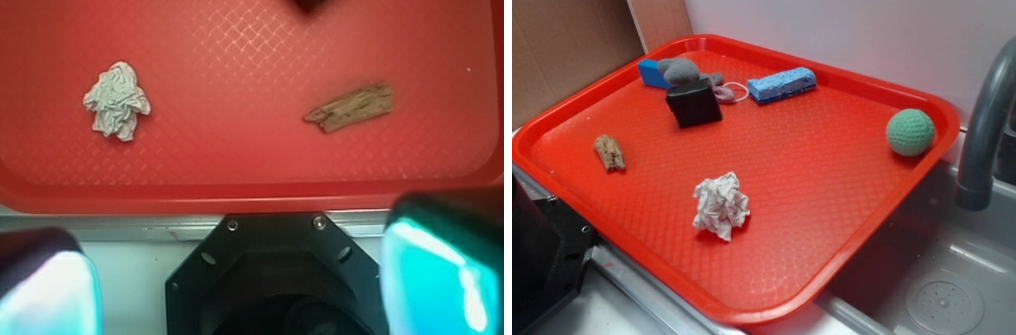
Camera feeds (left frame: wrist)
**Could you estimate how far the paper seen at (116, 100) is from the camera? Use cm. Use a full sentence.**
Measured from the camera, the paper seen at (116, 100) is 25.5 centimetres away.

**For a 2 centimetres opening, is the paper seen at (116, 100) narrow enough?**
Nope

